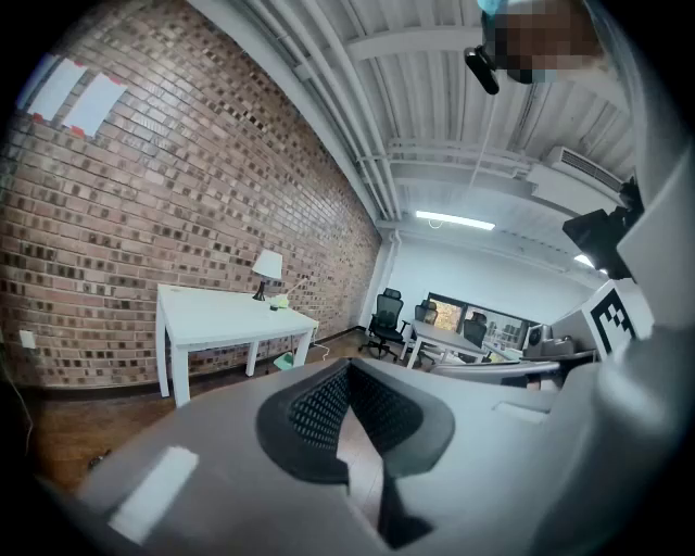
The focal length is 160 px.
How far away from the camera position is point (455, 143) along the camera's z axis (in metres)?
1.286

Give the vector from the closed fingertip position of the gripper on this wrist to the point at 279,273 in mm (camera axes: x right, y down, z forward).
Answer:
(-487, -83, 1019)

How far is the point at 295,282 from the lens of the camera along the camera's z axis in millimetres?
1652

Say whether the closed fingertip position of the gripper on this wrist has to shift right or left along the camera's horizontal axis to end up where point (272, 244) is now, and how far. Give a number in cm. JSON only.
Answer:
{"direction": "left", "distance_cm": 62.3}

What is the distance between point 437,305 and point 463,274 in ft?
3.024

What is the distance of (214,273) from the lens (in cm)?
90.5

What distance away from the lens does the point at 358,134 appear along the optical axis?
1313 millimetres

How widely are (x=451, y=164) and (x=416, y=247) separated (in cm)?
228.9

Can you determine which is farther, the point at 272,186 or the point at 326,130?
the point at 326,130

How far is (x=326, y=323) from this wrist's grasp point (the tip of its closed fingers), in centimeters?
244.3

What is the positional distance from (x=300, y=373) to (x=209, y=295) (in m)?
1.040

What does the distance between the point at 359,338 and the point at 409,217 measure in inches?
105.71

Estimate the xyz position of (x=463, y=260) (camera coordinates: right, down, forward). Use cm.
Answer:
(263.4, -38.7, 323.9)

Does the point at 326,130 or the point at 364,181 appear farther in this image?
the point at 364,181

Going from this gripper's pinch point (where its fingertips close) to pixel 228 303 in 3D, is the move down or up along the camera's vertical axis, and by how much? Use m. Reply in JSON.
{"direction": "down", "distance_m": 0.095}

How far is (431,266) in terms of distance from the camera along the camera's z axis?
11.362ft

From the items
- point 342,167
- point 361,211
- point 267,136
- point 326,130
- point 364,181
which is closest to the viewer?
point 267,136

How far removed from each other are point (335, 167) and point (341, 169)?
0.154 meters

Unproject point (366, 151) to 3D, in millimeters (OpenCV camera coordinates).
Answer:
(224, -1398, 1554)

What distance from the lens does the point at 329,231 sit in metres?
1.975

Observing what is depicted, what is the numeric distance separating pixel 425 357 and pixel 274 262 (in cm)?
310.8

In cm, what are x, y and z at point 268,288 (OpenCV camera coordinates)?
(-67.7, 9.8, 135.3)

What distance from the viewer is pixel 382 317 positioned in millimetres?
2883

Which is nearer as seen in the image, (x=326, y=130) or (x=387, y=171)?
(x=326, y=130)

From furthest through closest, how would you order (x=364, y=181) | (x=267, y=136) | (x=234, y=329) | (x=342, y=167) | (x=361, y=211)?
(x=361, y=211)
(x=364, y=181)
(x=342, y=167)
(x=267, y=136)
(x=234, y=329)

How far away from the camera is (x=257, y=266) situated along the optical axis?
1.041 m

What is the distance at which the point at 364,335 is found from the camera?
356.4 cm
